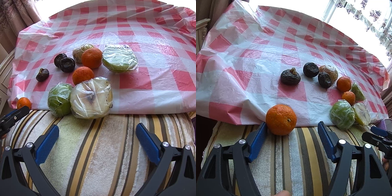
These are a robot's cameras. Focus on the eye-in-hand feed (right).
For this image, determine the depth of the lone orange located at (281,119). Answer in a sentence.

The lone orange located at (281,119) sits about 10.7 cm away.

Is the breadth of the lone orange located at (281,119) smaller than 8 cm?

yes

